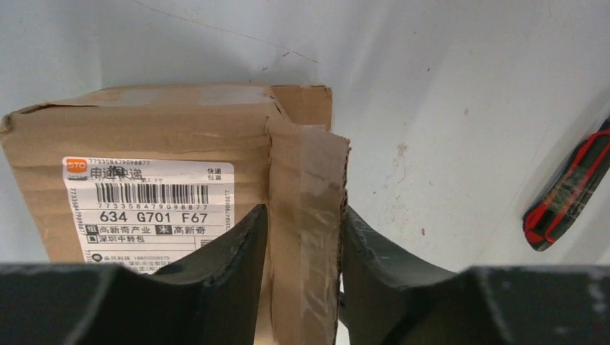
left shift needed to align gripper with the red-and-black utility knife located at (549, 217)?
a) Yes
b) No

b) No

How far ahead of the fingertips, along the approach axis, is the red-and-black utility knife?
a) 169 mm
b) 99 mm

b) 99 mm

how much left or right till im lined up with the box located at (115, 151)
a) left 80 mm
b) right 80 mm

a) left 80 mm

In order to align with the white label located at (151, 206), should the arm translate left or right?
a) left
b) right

a) left

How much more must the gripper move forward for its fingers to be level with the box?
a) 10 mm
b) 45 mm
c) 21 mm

a) 10 mm

